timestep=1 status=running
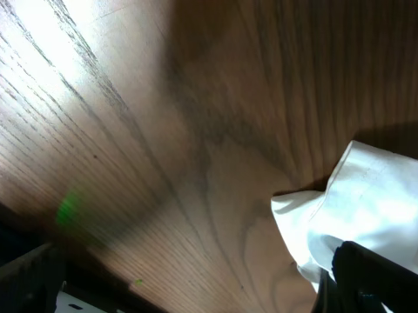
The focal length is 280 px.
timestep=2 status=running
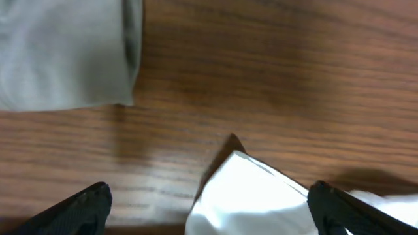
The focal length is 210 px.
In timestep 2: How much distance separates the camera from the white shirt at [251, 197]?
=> 0.140 m.
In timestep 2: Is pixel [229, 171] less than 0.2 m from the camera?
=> Yes.
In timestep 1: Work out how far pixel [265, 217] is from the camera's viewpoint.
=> 0.219 m.
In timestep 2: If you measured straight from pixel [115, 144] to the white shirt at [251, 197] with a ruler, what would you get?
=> 0.094 m.
